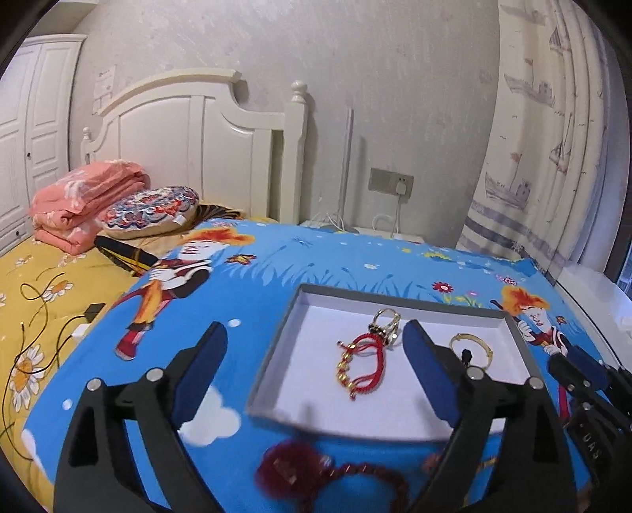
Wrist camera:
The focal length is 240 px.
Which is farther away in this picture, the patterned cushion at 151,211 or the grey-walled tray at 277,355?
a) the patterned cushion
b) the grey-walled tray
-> a
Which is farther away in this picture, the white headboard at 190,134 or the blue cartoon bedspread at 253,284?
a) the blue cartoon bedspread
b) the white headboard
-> b
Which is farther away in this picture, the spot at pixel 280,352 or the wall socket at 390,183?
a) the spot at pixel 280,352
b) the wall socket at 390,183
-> b
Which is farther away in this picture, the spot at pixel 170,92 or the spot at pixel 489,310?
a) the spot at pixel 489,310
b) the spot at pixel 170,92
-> b
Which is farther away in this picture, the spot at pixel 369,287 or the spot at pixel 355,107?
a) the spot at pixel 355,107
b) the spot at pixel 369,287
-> a
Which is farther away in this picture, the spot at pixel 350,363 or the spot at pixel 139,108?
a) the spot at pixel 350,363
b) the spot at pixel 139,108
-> b
